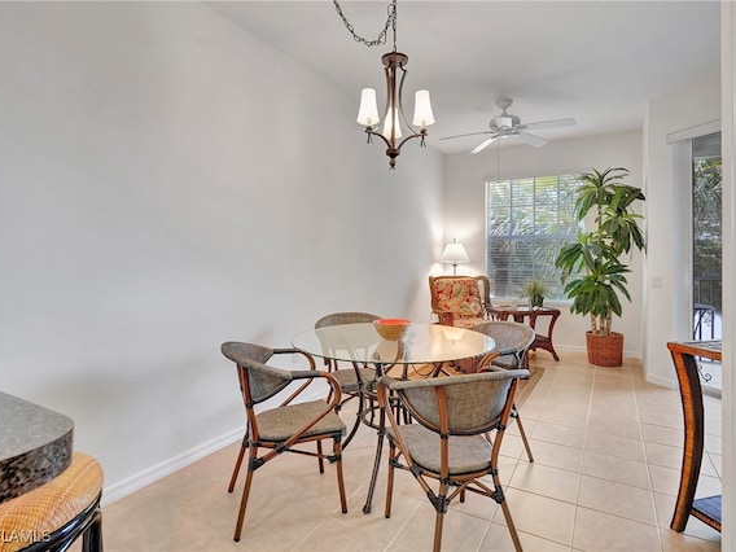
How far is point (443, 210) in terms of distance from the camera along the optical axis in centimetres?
599

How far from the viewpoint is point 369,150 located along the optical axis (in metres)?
4.07

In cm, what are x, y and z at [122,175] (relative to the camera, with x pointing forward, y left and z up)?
(208, 125, 51)

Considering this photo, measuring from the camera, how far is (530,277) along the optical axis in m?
5.50

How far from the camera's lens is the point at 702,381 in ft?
11.8

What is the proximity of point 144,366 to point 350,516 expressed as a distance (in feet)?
4.37

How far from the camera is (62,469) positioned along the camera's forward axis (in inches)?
24.6

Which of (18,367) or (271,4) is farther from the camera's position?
(271,4)

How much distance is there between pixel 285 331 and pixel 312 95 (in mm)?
1912

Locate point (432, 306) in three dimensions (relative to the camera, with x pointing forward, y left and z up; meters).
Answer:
(4.90, -0.79, -0.37)

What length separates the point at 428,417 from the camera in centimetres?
159

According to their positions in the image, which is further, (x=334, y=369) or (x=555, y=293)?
(x=555, y=293)

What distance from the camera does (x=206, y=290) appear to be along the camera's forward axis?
2.52 m

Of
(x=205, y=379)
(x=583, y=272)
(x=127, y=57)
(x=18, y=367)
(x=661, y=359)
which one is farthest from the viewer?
(x=583, y=272)

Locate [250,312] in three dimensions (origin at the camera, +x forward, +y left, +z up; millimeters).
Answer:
(2811, 809, -255)

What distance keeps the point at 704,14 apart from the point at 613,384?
303 centimetres

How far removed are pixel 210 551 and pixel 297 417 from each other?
62 cm

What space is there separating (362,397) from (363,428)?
0.66 m

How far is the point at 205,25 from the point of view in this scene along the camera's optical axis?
2.47 m

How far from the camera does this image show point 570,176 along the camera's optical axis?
17.1ft

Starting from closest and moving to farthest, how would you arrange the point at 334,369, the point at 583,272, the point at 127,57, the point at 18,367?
the point at 18,367 < the point at 127,57 < the point at 334,369 < the point at 583,272

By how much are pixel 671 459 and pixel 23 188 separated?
368 centimetres

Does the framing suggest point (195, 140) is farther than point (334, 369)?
No
